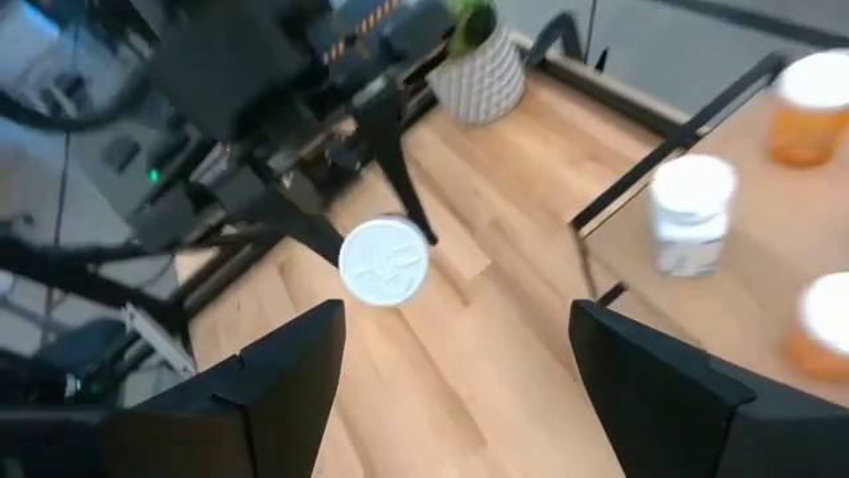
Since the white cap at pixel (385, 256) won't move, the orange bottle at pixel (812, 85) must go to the left in the image to meet it.
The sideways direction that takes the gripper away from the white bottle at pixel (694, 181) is left.
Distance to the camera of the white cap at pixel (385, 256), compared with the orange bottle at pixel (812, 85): closer.
